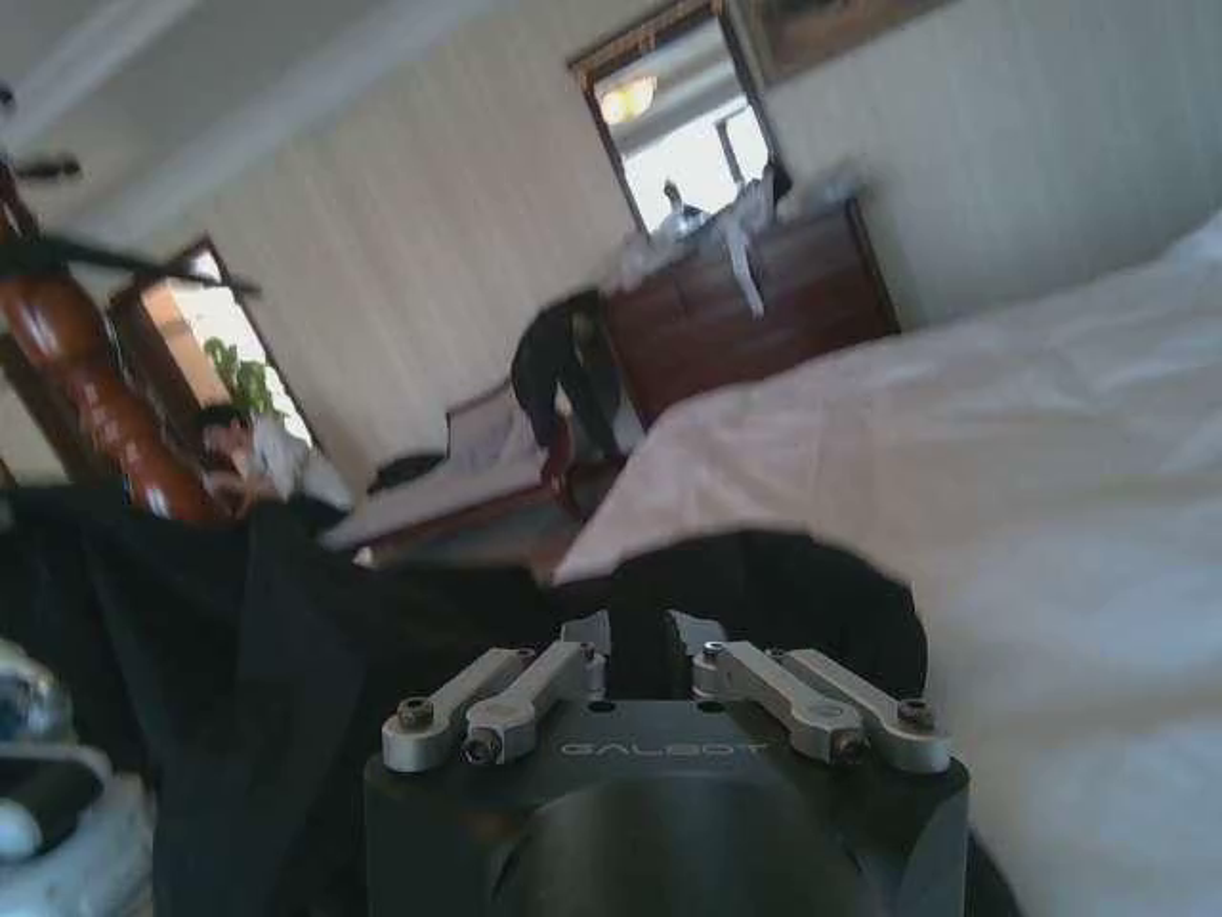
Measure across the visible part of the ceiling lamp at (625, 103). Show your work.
Actual size: about 26.1 cm
Endpoints: (601, 113), (656, 91)
Apparent size = sqrt((656 - 601)^2 + (113 - 91)^2) = 59 px
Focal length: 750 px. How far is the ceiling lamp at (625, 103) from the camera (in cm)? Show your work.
Distance from the camera = focal length * actual size / apparent size = 750 * 26.1 / 59 = 331.8 cm
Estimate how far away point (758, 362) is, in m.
3.137
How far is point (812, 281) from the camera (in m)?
2.965
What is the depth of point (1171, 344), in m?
0.980
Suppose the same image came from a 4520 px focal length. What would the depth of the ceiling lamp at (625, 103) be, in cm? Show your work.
Distance from the camera = focal length * actual size / apparent size = 4520 * 26.1 / 59 = 1999.5 cm
